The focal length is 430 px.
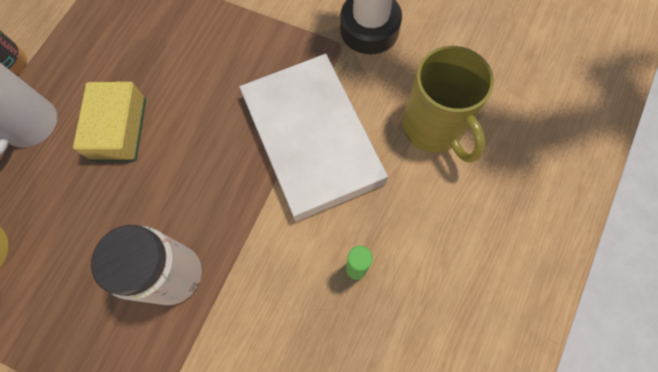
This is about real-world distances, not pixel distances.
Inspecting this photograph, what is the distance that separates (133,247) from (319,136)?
0.227 m

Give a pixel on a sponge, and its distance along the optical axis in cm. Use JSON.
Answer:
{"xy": [110, 122], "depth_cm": 48.4}

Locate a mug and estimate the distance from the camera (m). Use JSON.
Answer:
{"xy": [451, 88], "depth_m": 0.504}

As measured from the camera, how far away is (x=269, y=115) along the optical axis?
0.499 meters

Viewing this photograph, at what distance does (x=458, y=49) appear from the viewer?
440 mm

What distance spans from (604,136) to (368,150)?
287mm

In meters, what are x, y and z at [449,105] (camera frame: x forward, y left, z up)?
(0.527, -0.147, 0.099)

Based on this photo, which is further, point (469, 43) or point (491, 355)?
point (469, 43)

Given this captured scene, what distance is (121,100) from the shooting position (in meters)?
0.493

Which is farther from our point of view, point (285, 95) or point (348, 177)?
point (285, 95)

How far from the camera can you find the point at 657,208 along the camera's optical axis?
111.2 centimetres

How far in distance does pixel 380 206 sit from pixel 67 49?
1.487 feet

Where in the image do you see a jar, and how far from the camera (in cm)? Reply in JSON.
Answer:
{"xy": [145, 266], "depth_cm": 35.9}

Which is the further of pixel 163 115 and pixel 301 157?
pixel 163 115

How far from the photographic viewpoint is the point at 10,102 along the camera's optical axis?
18.05 inches

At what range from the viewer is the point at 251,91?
50.9 centimetres

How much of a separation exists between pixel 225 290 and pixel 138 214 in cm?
13.5

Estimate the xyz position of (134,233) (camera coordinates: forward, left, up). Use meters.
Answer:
(0.368, 0.166, -0.041)

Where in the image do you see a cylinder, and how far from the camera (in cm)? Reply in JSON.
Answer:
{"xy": [358, 262], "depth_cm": 39.4}

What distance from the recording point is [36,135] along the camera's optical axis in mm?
509

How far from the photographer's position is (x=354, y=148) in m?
0.484
